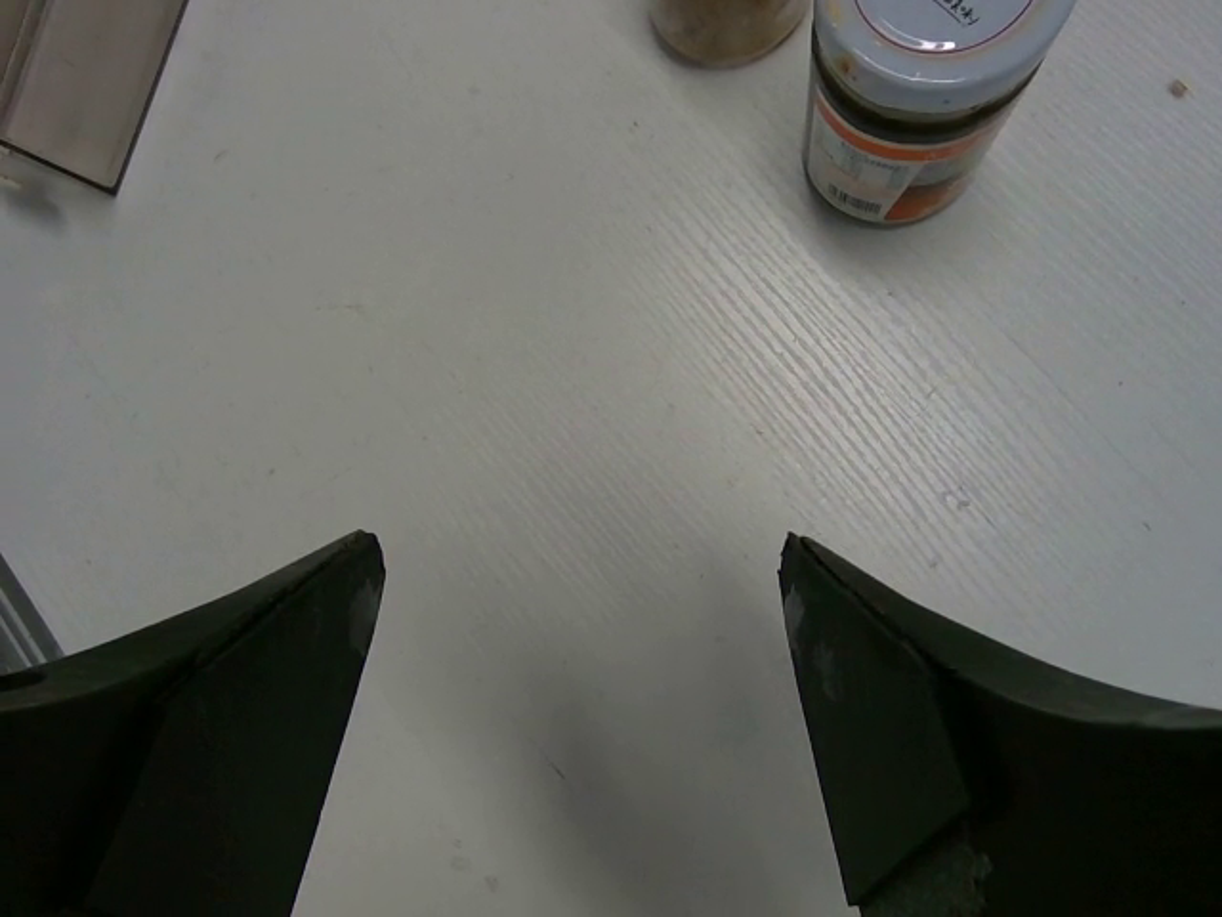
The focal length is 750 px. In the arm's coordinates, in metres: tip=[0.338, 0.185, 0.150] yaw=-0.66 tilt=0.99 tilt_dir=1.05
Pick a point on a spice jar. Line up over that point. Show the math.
Spice jar: pixel (715, 33)
Where the gripper would land: (666, 546)
Offset right in the image ≈ 0.021 m
Offset up in the image ≈ 0.183 m
Image right, in the arm's axes = (cos(yaw), sin(yaw)) = (cos(-0.66), sin(-0.66)) = (0.790, -0.613)
Image up, in the arm's axes = (-sin(yaw), cos(yaw)) = (0.613, 0.790)
Move = offset right × image right + offset up × image up = 0.021 × (0.790, -0.613) + 0.183 × (0.613, 0.790) = (0.129, 0.132) m
New position = tip + move = (0.338, 0.185) + (0.129, 0.132) = (0.467, 0.317) m
Distance to move = √(0.129² + 0.132²) = 0.185 m
Already lined up (within 0.02 m)? 0.185 ≥ 0.02, so no
